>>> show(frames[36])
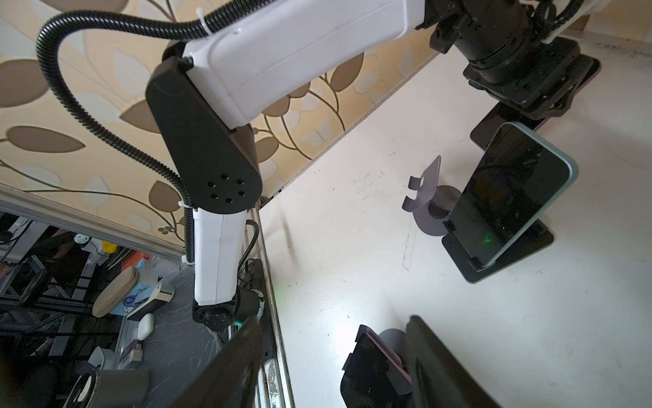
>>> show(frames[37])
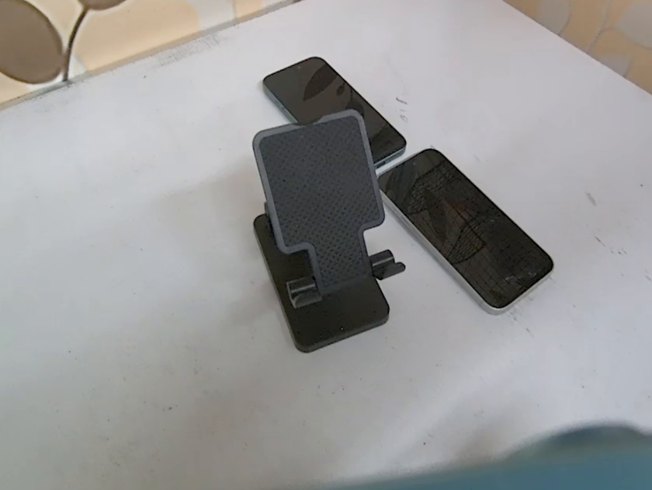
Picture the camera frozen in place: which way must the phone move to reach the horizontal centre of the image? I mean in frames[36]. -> left
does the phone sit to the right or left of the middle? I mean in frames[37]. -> right
